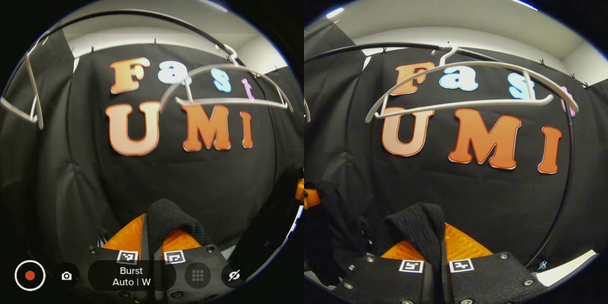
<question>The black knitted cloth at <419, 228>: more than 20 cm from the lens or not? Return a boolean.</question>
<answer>False</answer>
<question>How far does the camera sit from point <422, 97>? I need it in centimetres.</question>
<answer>74.4</answer>
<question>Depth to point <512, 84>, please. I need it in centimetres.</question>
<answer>75.1</answer>
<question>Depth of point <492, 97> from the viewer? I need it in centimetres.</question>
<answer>74.5</answer>
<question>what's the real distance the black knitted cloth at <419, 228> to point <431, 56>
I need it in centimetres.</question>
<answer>109.3</answer>
